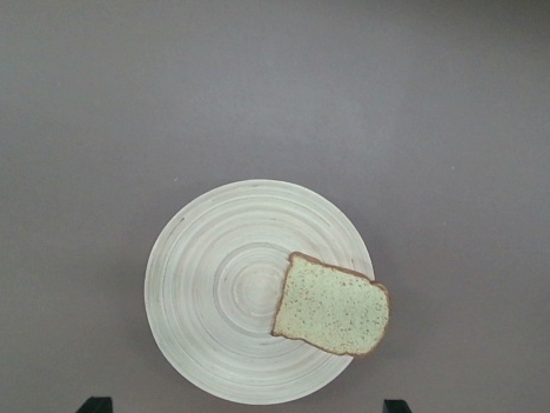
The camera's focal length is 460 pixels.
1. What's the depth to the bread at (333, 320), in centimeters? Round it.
58
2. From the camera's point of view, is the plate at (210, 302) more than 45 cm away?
Yes.
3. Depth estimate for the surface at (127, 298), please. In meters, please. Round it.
0.63
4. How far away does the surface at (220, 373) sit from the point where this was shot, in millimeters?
602
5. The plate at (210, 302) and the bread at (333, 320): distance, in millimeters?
166
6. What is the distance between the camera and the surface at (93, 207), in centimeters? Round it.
62
